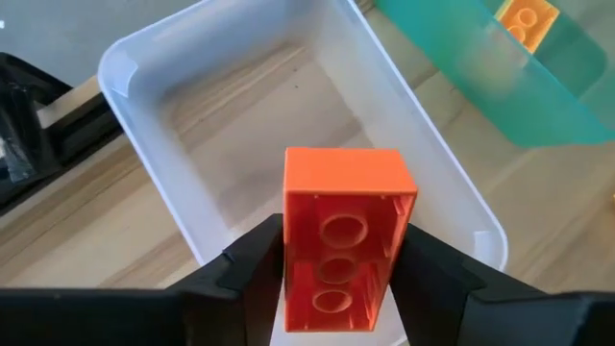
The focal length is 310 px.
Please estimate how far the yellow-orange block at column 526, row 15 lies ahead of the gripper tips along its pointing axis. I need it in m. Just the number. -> 0.136
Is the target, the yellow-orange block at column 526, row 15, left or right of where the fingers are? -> right
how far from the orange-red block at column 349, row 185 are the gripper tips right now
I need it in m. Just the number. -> 0.037
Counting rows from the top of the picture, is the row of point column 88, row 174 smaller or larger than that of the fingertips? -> smaller
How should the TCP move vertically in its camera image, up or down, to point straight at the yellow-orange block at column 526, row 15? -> up
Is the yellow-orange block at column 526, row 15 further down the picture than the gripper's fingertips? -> no
